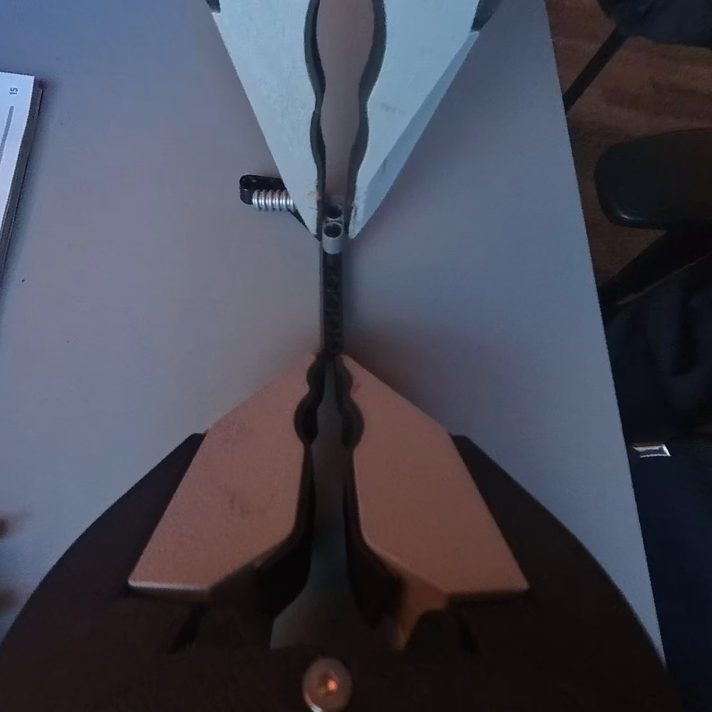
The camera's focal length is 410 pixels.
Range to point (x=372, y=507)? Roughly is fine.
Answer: 76mm
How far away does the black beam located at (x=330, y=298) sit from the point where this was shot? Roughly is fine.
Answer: 157mm
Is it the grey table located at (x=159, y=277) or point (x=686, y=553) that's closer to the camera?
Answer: The grey table located at (x=159, y=277)
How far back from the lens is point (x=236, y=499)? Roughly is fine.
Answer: 75mm
